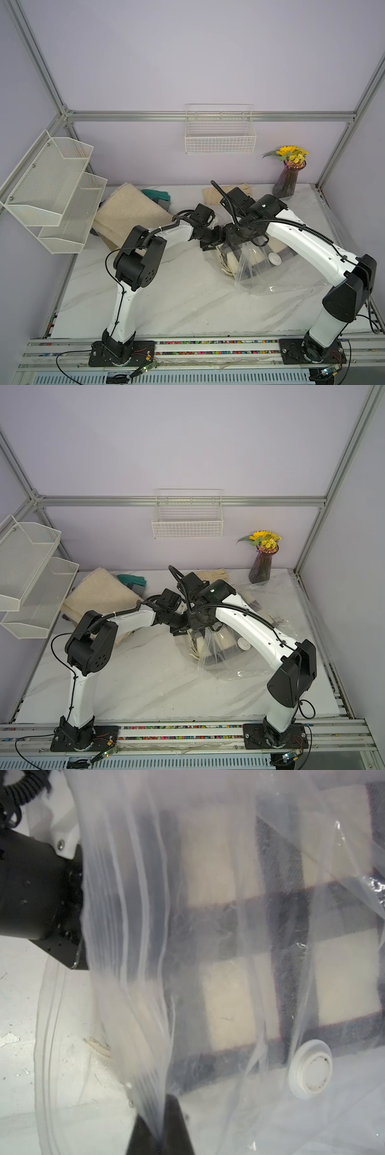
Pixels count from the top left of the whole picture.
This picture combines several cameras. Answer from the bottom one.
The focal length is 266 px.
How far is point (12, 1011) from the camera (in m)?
0.28
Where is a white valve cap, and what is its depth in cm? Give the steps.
Location: (312, 1071)
Endpoints: (304, 1098), (317, 1039)
Size in pixels = √((317 − 304)² + (1098 − 1039)²) = 60 px
True size ≈ 6.0 cm
Distance = focal length × true size / size in pixels = 266 × 6.0 / 60 = 26.6 cm
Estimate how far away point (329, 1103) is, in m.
0.28
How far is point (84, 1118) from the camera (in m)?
0.29
